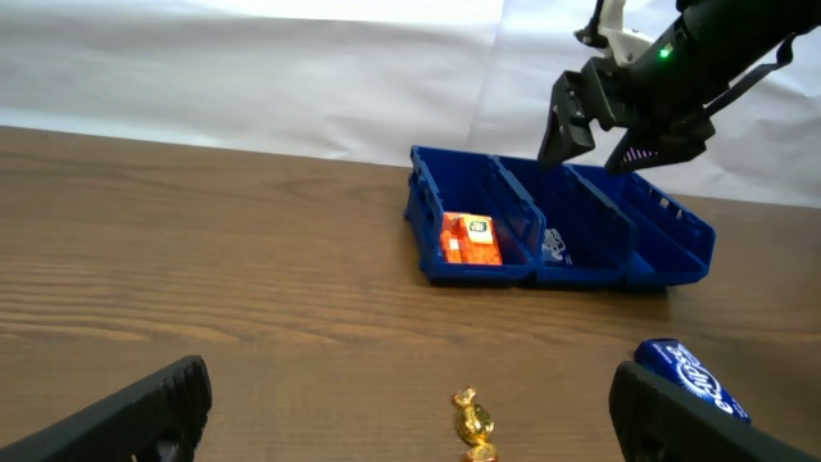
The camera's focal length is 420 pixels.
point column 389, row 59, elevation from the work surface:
14.6 cm
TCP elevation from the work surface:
16.6 cm
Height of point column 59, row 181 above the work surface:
0.0 cm
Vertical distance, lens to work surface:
24.7 cm
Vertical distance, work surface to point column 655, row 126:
18.0 cm
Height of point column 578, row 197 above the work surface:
6.4 cm
